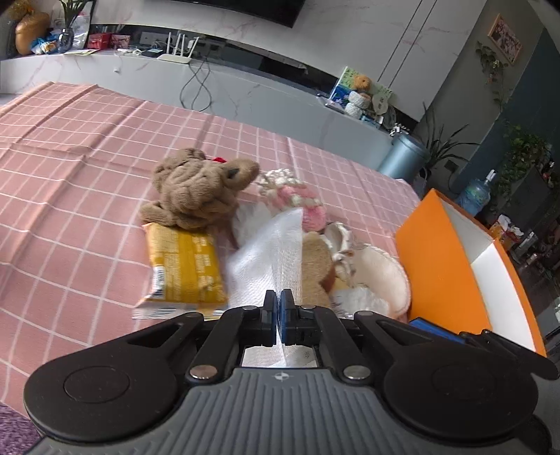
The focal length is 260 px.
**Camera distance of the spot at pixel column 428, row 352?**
approximately 0.057 m

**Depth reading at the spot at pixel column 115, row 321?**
approximately 0.184 m

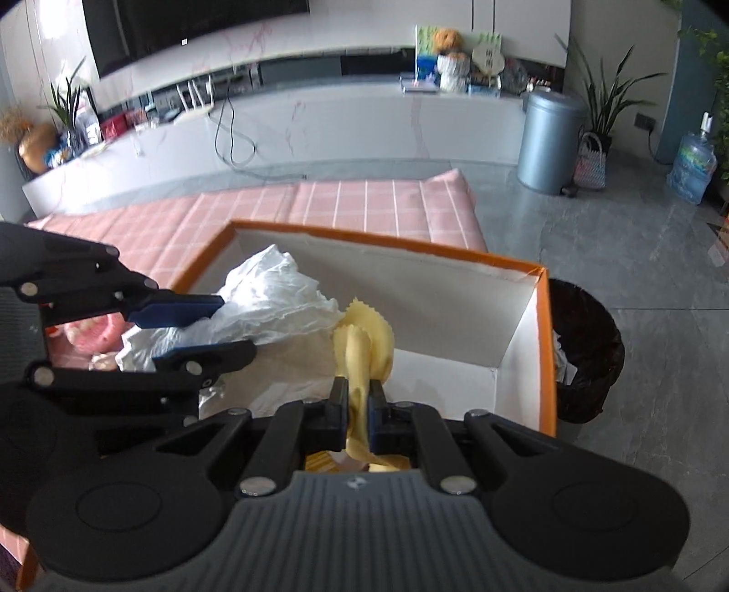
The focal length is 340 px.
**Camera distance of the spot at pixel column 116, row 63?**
approximately 1.081 m

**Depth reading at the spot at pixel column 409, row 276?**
approximately 0.209 m

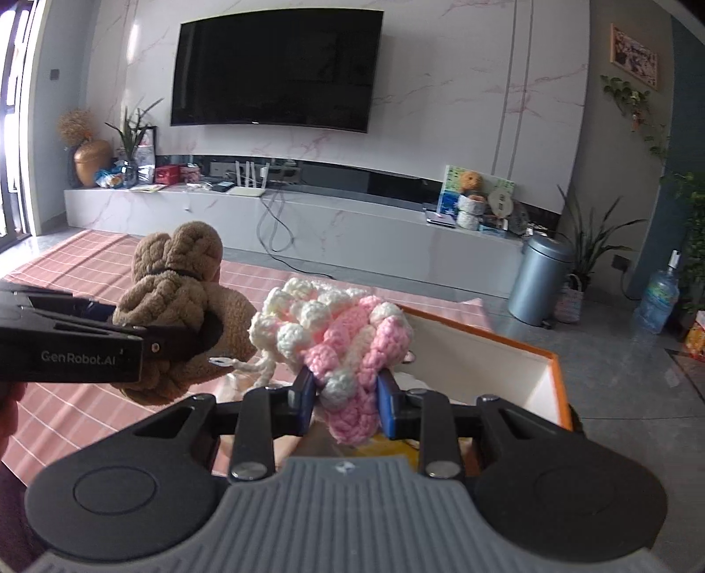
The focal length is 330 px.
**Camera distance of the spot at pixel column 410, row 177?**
approximately 1.692 m

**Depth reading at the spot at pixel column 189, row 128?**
approximately 1.722 m

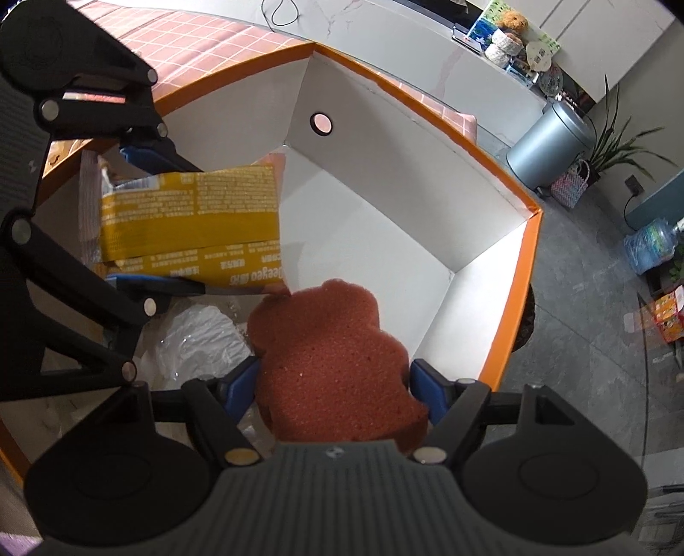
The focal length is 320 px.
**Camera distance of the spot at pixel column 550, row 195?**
approximately 1.253 m

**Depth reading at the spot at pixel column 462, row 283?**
approximately 0.256 m

